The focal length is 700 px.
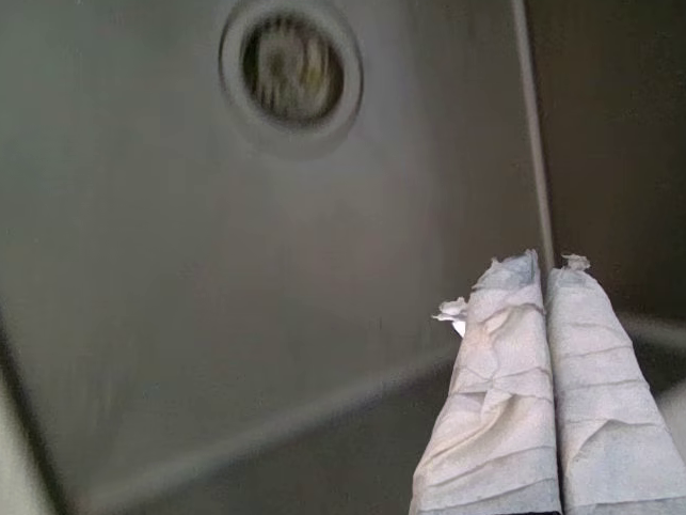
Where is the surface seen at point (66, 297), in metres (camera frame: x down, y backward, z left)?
(0.027, -0.484, 0.174)

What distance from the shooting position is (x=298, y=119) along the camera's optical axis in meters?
0.555

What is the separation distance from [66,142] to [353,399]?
0.279 m

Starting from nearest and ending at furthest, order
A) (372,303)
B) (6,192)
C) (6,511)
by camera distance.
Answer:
(6,511) < (6,192) < (372,303)

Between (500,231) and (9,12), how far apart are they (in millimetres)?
416

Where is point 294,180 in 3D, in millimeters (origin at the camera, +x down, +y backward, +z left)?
(-59, -556, 33)

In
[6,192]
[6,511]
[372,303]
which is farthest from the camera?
[372,303]

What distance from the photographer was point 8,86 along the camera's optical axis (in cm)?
46.3

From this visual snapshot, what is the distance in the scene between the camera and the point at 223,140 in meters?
0.528

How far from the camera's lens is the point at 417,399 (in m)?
0.572

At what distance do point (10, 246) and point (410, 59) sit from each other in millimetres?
334

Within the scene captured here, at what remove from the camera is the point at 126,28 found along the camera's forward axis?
0.492 metres

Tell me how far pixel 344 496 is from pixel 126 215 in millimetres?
237

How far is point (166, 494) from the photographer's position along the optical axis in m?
0.493

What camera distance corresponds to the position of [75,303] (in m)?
0.487

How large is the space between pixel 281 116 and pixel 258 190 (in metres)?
0.058

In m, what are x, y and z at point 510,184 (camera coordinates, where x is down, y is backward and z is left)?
(-0.072, -0.664, -0.164)

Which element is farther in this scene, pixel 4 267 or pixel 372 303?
pixel 372 303

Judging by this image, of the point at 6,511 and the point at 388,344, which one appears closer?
the point at 6,511

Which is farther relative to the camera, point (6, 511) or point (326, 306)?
point (326, 306)

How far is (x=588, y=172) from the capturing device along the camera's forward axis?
62.8 centimetres

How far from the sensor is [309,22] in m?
0.557

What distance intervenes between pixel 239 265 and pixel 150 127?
11.1 cm
